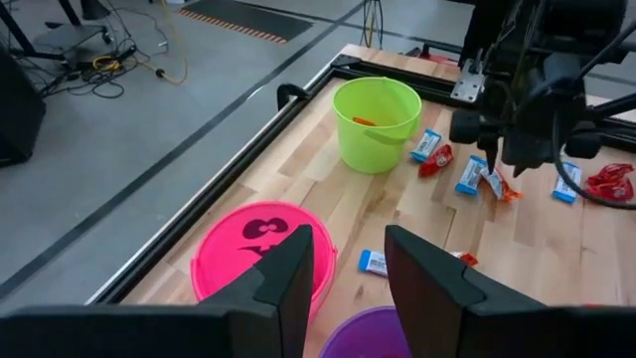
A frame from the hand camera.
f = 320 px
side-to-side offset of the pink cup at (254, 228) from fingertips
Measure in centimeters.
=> Left by 9.4 centimeters
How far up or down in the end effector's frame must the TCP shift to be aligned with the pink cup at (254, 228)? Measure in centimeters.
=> Down by 13.8 centimeters
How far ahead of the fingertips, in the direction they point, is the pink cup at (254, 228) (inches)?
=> 10.4 inches
